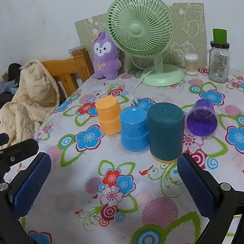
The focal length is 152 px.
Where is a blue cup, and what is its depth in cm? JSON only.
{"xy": [134, 129], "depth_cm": 28.1}
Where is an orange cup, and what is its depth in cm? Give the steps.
Location: (108, 116)
Opposite edges: (105, 96), (114, 135)
Span in pixels = sqrt((114 - 105)^2 + (135 - 96)^2) = 40 px
True span ≈ 9.5 cm
Depth = focal length * true span / span in pixels = 152 * 9.5 / 40 = 36.1 cm
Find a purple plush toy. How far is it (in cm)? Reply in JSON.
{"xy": [105, 56], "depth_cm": 62.2}
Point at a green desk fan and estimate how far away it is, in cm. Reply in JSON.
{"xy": [141, 35], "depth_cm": 40.2}
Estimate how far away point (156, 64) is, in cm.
54.1
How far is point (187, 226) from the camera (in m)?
0.163
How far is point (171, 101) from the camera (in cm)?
43.5
